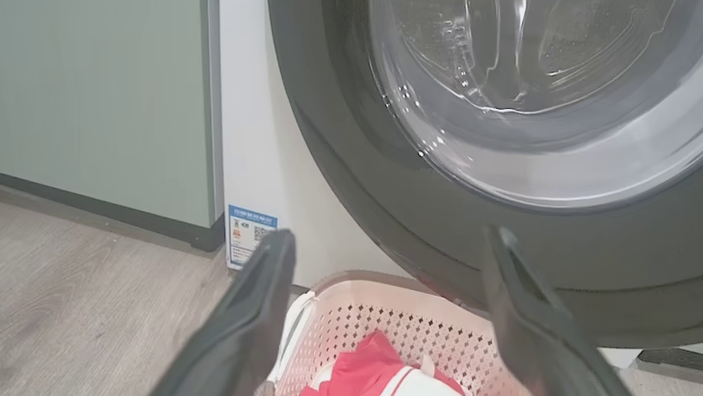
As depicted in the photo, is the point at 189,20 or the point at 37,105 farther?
the point at 37,105

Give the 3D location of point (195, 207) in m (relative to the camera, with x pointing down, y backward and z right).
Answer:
(0.014, -0.689, -0.218)

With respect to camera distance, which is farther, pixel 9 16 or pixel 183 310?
pixel 183 310

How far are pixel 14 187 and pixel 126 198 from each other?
8.79 inches

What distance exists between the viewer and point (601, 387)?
0.060 m

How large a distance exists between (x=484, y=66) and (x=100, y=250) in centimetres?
64.6

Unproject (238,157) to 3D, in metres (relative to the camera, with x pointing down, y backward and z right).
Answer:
(-0.050, -0.604, -0.138)

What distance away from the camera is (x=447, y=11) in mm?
478

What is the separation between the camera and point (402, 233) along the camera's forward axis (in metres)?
0.505

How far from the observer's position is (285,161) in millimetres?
587

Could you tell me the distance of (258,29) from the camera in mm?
500

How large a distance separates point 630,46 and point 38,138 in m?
0.745

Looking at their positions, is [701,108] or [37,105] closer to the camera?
[701,108]

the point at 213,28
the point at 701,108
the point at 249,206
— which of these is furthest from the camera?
the point at 249,206

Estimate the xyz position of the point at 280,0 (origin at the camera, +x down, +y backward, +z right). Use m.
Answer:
(-0.180, -0.444, -0.063)

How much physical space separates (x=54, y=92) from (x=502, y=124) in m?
0.557

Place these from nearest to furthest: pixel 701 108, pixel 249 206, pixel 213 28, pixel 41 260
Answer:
1. pixel 701 108
2. pixel 213 28
3. pixel 249 206
4. pixel 41 260

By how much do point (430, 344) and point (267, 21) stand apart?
1.407 feet

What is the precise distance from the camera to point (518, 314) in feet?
0.249

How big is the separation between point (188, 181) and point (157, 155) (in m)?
0.050

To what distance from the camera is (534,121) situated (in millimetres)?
499

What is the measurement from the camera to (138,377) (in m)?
0.606

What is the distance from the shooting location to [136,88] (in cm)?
59.9
